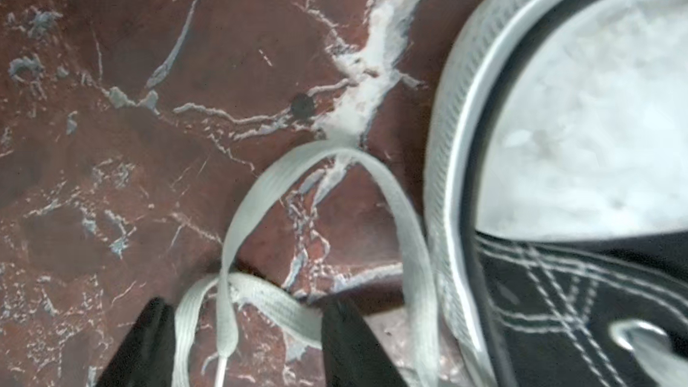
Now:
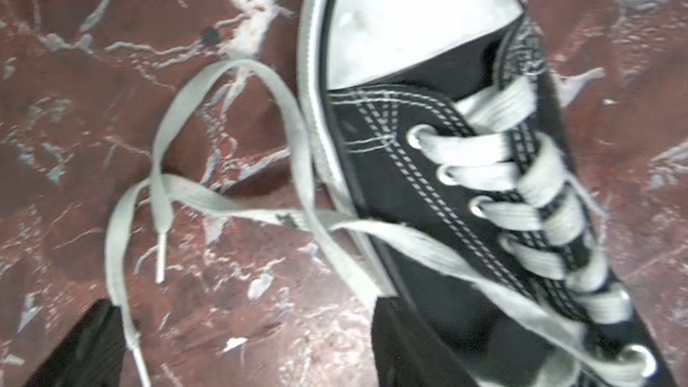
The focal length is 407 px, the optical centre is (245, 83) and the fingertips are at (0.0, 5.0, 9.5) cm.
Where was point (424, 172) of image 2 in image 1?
[632, 381]
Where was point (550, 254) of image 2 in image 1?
out of view
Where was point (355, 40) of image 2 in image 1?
[532, 173]
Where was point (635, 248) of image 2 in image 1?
out of view
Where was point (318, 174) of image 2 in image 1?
[447, 329]
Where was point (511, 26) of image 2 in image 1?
out of view
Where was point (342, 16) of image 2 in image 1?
[513, 132]
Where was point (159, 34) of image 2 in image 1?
[238, 98]
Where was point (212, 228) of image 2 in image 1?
[293, 344]
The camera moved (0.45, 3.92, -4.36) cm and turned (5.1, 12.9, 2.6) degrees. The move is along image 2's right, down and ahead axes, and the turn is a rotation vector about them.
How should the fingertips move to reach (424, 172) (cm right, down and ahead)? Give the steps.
Same point in image 1: (632, 381)
Lens distortion: small
Without the rotation = (632, 381) rotated by (-5.1, -12.9, -2.6) degrees = (515, 369)
Disparity in y = 369 - 172 = 197 px
Pixels from centre = 369 - 83 = 286 px
Depth = (focal length · move down - pixels from centre · move ahead) / disparity = (407 · 3.92 - 286 · (-4.36)) / 197 = (1595.44 - (-1246.96)) / 197 = 2842.4 / 197 = 14.4 cm
Right of the camera ≈ 6.4 cm
Down from the camera ≈ 2.9 cm
From the fingertips = (right, down, depth) - fingertips = (6.4, 2.9, 14.4) - (0.0, 5.0, 9.5) = (6.4, -2.1, 4.9) cm
Between the fingers? no
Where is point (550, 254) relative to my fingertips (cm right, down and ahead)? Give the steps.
Same point in image 1: out of view, so can't triangulate
Depth ≈ 13.2 cm
Right of the camera ≈ 9.9 cm
Down from the camera ≈ 5.2 cm
From the fingertips = (right, down, depth) - fingertips = (9.9, 5.2, 13.2) - (0.0, 5.0, 9.5) = (9.9, 0.2, 3.7) cm
Between the fingers? no
